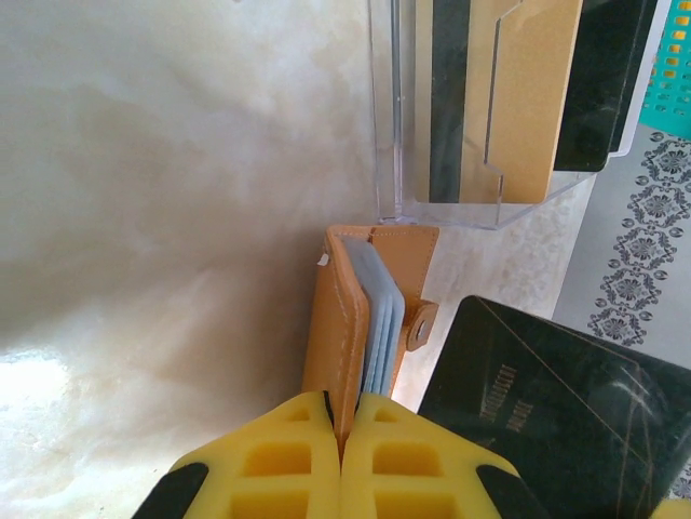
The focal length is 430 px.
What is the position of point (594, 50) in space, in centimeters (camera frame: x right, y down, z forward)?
(9.9, -8.2, 16.2)

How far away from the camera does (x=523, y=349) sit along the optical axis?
9.2 cm

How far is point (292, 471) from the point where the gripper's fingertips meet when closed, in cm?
2.4

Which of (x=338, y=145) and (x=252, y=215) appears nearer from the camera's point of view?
(x=252, y=215)

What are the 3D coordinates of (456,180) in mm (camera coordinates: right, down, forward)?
(50, -35, 179)

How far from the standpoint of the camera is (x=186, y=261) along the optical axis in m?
0.118

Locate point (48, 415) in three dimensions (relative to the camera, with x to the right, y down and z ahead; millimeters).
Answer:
(-70, 37, 101)

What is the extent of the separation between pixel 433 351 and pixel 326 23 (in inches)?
8.19

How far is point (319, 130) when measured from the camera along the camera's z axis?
14.3 cm

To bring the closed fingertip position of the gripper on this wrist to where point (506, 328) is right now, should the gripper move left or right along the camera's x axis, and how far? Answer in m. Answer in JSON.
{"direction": "right", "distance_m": 0.036}

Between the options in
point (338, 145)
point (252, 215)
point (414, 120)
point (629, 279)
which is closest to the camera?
point (252, 215)

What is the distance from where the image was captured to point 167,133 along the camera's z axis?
104 millimetres

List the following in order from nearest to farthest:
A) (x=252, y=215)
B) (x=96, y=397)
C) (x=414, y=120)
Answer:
(x=96, y=397) → (x=252, y=215) → (x=414, y=120)

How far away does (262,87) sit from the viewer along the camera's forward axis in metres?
0.121

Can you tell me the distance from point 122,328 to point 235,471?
65 millimetres

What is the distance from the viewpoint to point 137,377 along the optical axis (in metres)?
0.117

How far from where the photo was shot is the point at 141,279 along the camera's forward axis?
0.110 metres

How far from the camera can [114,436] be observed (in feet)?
0.381

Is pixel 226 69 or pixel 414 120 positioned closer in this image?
pixel 226 69

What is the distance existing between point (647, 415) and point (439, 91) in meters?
0.127

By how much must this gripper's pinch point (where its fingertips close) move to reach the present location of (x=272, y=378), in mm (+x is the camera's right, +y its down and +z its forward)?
(-26, 10, 68)

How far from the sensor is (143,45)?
3.70 inches

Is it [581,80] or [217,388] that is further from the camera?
[581,80]

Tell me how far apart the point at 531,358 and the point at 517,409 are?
0.042ft

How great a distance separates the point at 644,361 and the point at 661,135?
638 mm

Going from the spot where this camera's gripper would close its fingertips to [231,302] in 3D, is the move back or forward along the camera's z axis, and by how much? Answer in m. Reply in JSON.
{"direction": "forward", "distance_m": 0.042}

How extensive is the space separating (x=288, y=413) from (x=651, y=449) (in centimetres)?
7.6
